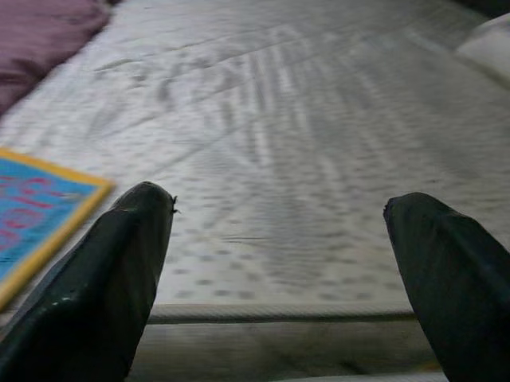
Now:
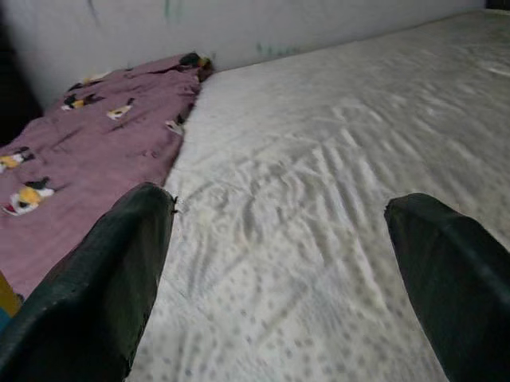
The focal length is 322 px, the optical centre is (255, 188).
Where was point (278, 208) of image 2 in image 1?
[195, 90]
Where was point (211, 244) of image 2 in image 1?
[120, 105]
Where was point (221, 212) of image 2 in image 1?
[136, 83]
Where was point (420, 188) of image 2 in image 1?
[324, 97]
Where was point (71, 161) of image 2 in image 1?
out of view
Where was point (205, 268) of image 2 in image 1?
[110, 121]
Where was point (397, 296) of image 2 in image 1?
[280, 160]
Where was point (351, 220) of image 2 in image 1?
[259, 108]
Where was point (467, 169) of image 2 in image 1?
[366, 92]
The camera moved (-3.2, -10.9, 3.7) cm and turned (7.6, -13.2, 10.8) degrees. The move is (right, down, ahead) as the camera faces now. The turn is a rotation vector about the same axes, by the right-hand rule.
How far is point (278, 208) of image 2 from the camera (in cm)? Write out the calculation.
In image 1: (195, 90)
Lens distortion: small
With the camera's turn undone = (195, 90) rotated by (-7.6, 13.2, -10.8) degrees = (258, 142)
Disparity in y = 142 − 208 = -66 px
Pixels from centre = 142 − 188 = -46 px
Depth = (focal length × move down − pixels from centre × move ahead) ÷ disparity = (322 × (-10.9) − (-46) × 3.7) ÷ (-66) = (-3509.8 − (-170.2)) ÷ (-66) = -3339.6 ÷ (-66) = 50.6 cm
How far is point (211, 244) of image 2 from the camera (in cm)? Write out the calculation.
In image 1: (120, 105)
Lens distortion: small
With the camera's turn undone = (120, 105) rotated by (-7.6, 13.2, -10.8) degrees = (194, 171)
Disparity in y = 171 − 244 = -73 px
Pixels from centre = 171 − 188 = -17 px
Depth = (focal length × move down − pixels from centre × move ahead) ÷ disparity = (322 × (-10.9) − (-17) × 3.7) ÷ (-73) = (-3509.8 − (-62.9)) ÷ (-73) = -3446.9 ÷ (-73) = 47.2 cm
